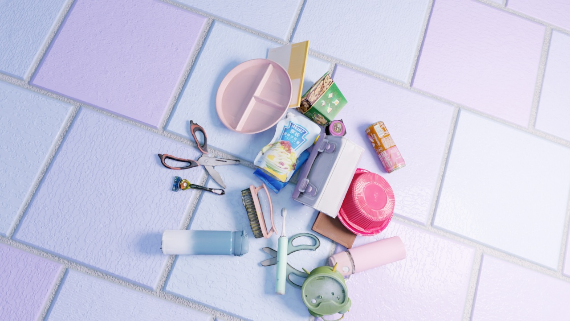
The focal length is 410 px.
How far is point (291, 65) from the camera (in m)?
1.168
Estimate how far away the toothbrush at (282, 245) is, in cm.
107.1
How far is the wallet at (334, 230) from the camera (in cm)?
112.1
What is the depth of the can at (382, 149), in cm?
117.3
